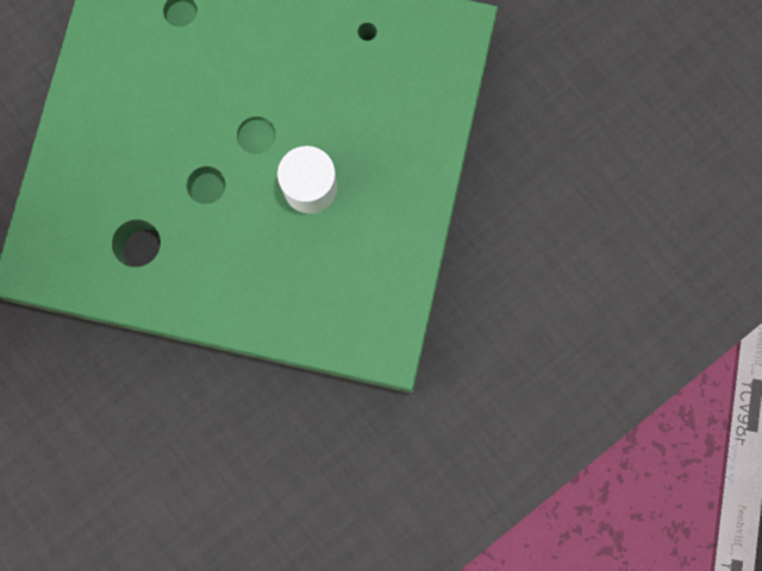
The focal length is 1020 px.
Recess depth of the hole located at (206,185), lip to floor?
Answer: 0.8cm
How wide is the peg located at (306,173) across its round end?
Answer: 1.7cm
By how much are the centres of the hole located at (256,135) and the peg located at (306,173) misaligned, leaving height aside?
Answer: 2.5cm
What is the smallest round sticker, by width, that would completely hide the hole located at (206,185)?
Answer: 1.3cm
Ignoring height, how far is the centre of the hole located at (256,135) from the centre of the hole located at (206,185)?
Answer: 2.3cm
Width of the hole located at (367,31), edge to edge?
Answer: 0.7cm
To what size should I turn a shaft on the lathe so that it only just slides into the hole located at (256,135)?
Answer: 1.3cm
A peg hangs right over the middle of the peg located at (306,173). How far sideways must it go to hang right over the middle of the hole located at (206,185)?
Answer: 3.3cm
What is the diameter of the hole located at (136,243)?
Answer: 1.6cm
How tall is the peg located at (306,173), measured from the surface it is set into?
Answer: 1.6cm
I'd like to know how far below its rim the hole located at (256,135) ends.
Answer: 0.4cm
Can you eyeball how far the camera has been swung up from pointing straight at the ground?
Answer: 9 deg
